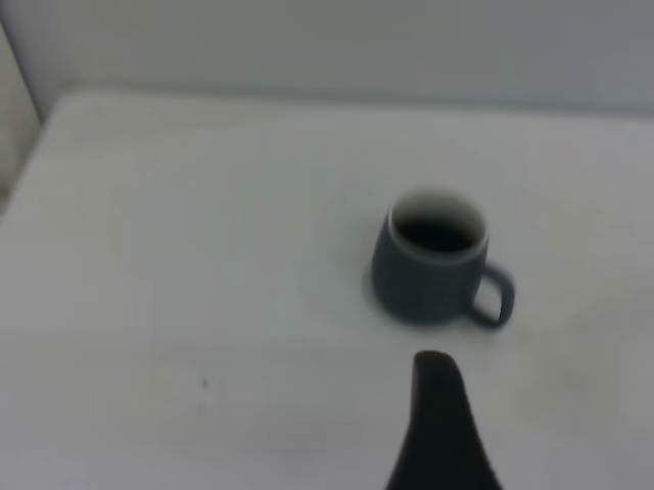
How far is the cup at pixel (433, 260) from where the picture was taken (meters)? 0.472 m
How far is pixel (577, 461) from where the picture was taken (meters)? 0.456 m
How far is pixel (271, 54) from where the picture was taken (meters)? 0.716 m
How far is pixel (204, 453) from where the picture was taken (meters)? 0.451 m
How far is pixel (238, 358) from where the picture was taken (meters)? 0.506 m
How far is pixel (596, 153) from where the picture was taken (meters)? 0.707 m
